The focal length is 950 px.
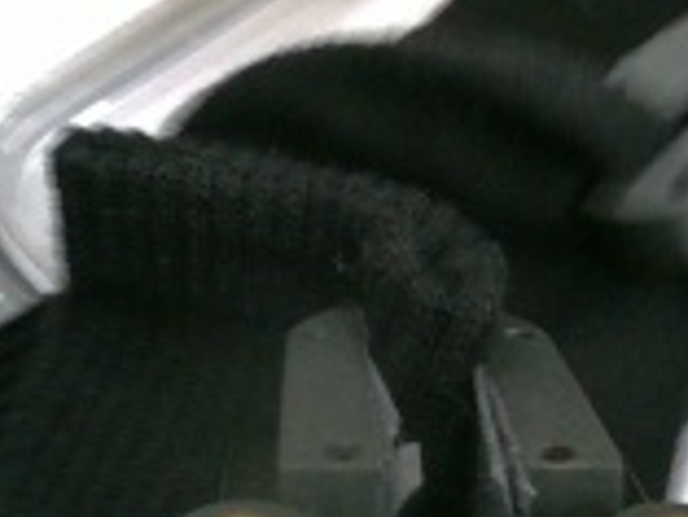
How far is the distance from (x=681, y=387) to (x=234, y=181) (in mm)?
73

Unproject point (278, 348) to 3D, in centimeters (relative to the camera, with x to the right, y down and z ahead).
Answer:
(-0.8, 1.1, 11.0)

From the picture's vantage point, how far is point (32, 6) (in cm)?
18.8

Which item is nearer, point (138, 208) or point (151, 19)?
point (138, 208)

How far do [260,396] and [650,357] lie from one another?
60 mm

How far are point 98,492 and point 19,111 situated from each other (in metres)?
0.096

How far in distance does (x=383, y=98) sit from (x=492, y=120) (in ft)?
0.047

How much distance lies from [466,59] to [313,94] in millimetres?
20

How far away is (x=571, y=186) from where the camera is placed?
0.417 feet

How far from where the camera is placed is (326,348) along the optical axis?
0.097 m

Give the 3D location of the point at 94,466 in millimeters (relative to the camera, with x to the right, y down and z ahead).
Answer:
(-27, 23, 102)

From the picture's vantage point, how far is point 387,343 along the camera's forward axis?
0.097 m

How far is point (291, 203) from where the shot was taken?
0.339 ft

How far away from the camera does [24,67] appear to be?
181 millimetres

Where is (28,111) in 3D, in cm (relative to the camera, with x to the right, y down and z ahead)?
(-5.8, -2.7, 17.4)

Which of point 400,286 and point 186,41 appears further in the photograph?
point 186,41

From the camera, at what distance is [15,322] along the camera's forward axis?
0.131m

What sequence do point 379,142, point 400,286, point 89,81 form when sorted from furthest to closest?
point 89,81 > point 379,142 > point 400,286

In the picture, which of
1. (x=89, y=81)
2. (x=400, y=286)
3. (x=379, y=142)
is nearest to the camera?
(x=400, y=286)

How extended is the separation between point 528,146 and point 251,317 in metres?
0.043

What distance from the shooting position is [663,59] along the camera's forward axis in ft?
0.430

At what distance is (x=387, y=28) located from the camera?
0.207 m
